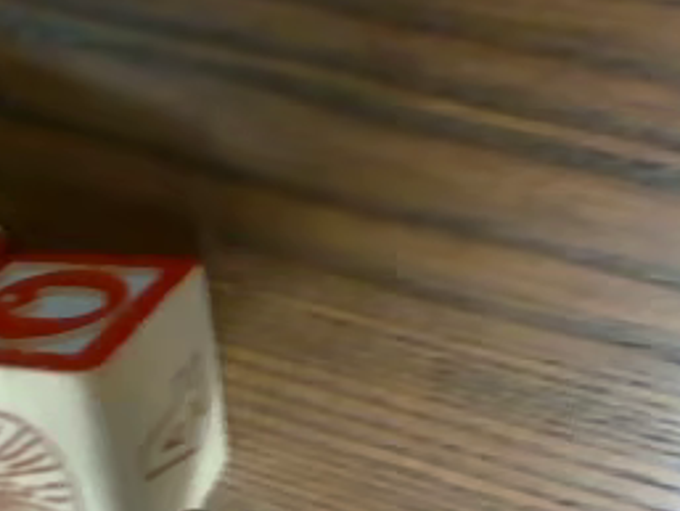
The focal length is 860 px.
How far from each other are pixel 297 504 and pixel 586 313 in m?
0.05

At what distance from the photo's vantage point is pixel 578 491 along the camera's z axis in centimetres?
10.9

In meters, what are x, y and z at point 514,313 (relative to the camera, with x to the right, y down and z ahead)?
(0.020, 0.007, 0.102)

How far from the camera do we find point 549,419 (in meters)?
0.11

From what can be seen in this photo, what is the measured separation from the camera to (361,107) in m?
0.10

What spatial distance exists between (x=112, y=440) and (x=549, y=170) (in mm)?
54

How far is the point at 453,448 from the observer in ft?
0.36

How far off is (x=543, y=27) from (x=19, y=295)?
0.07 m

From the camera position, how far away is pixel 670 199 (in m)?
0.09

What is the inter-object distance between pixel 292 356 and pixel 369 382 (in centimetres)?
1.0

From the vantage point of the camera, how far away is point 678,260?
0.313ft

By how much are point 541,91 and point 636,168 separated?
0.01 metres

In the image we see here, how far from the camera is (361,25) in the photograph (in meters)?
0.09

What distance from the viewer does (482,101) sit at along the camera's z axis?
0.09 m

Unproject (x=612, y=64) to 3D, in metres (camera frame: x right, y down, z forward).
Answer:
(0.027, -0.019, 0.089)

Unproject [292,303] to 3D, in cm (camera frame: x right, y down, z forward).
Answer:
(-0.6, 0.6, 10.8)

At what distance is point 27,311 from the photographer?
0.315ft
